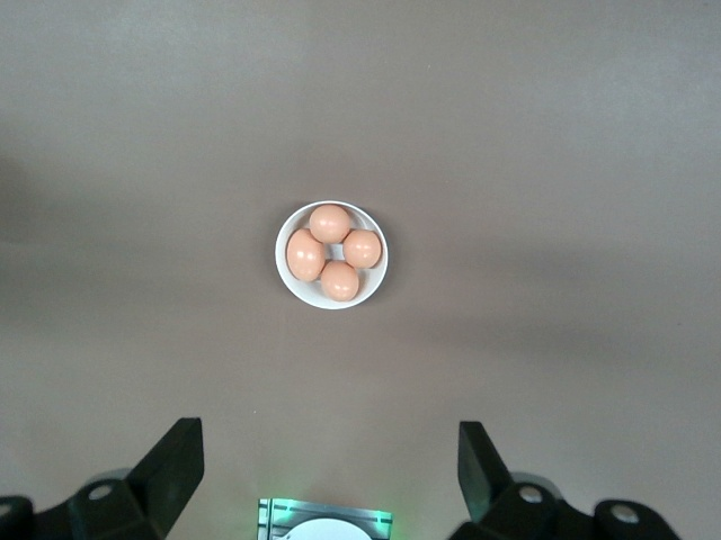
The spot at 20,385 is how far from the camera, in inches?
Estimated at 23.0 in.
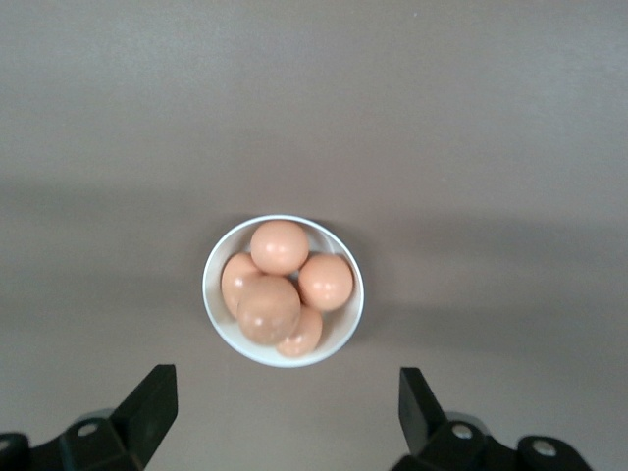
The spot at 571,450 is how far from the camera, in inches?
Estimated at 3.8 in.
